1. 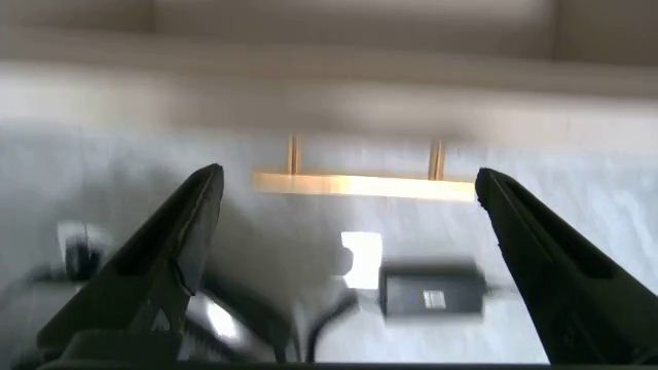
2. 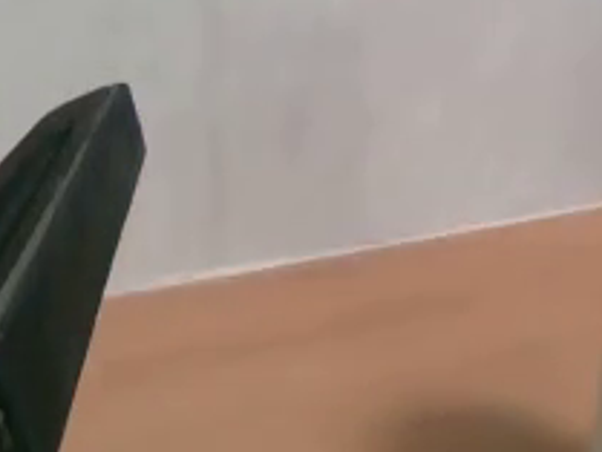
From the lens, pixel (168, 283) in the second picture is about 0.900 m away.
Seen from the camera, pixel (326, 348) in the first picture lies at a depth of 0.742 m.
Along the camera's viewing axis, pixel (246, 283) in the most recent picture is 0.893 m out.
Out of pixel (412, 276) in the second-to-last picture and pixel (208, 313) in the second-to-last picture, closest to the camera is pixel (208, 313) in the second-to-last picture.
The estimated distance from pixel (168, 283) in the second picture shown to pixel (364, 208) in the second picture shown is 0.208 m.
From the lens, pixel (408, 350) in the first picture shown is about 0.752 m away.
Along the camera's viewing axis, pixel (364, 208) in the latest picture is 0.963 m out.
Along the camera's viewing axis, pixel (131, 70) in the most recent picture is 0.767 m out.
